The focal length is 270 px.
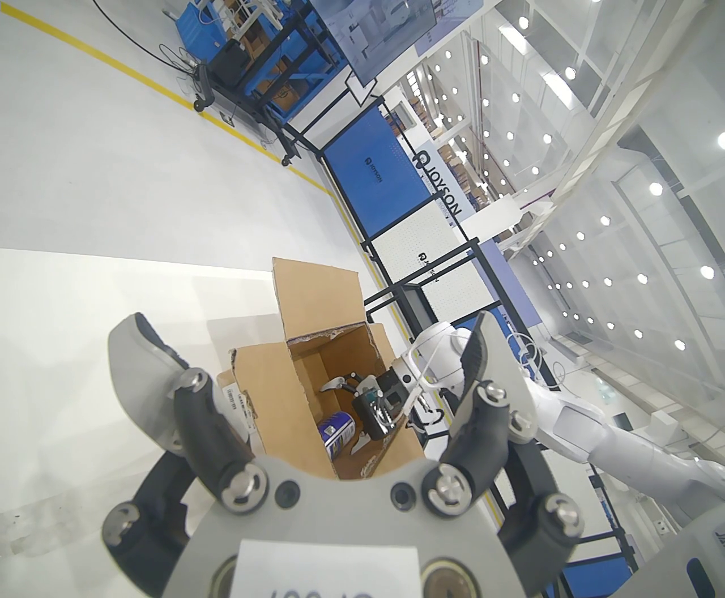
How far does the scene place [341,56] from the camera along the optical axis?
2510 millimetres

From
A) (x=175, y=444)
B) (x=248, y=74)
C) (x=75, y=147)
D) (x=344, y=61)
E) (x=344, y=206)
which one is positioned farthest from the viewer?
(x=344, y=206)

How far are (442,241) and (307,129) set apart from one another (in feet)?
7.159

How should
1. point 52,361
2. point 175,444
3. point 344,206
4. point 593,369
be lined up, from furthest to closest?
1. point 593,369
2. point 344,206
3. point 52,361
4. point 175,444

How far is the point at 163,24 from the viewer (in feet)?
6.637

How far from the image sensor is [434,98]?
16.125ft

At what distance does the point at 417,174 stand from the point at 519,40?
8.393ft

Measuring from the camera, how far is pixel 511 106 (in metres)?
4.254

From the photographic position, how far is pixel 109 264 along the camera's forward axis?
1.252ft

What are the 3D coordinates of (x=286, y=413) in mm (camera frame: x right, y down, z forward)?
(-67, 123, 303)

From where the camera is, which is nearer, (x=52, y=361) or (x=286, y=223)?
(x=52, y=361)

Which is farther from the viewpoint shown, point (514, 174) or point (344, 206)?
point (514, 174)

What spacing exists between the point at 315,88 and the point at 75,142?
8.623 feet

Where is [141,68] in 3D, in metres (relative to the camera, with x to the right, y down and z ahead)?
(-1.315, -1.513, 1.590)

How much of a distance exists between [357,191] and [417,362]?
11.492 feet

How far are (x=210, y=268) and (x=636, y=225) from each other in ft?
18.492

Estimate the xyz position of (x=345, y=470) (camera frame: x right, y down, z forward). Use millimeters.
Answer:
(-1, 270, 433)

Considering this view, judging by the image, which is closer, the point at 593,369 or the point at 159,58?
the point at 159,58

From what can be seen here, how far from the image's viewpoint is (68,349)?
29.3 centimetres

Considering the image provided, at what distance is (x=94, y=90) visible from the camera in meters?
1.227

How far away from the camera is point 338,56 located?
2.317m

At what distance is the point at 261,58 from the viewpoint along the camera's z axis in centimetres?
211.6

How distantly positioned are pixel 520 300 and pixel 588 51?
3.182 meters
